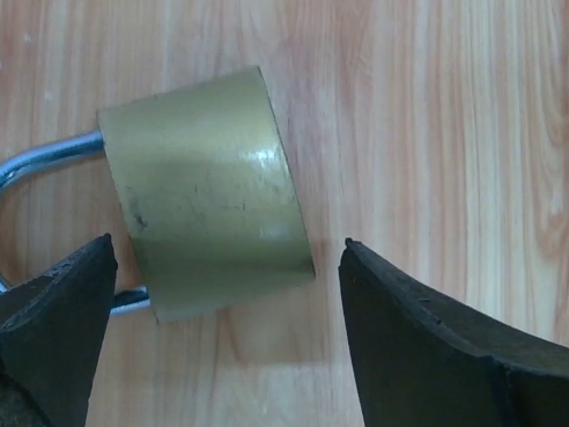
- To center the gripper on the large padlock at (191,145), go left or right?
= left
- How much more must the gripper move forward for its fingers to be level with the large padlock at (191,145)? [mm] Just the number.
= 21
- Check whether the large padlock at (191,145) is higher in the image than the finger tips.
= yes
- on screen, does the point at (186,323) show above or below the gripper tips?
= below
